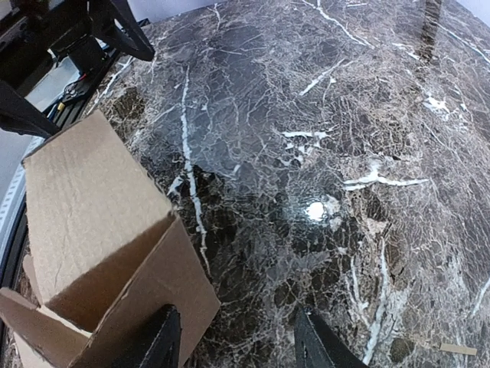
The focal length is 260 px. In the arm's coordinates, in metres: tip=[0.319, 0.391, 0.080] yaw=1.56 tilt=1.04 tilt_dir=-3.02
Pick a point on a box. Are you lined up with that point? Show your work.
Box: at (92, 206)
Spot straight below the gripper: (263, 325)
Error right in the image ≈ -0.049 m
Error up in the image ≈ 0.034 m
Image right, in the arm's axes = (cos(yaw), sin(yaw)) = (cos(1.56), sin(1.56)) = (0.011, 1.000)
Image up, in the arm's axes = (-sin(yaw), cos(yaw)) = (-1.000, 0.011)
Move = error right * image right + error up * image up = -0.049 * (0.011, 1.000) + 0.034 * (-1.000, 0.011) = (-0.035, -0.049) m
New position = tip + move = (0.319, 0.391) + (-0.035, -0.049) = (0.284, 0.342) m
Length of the move = sqrt((-0.035)^2 + (-0.049)^2) = 0.060 m
Lined up (within 0.02 m)? 0.060 >= 0.02, so no
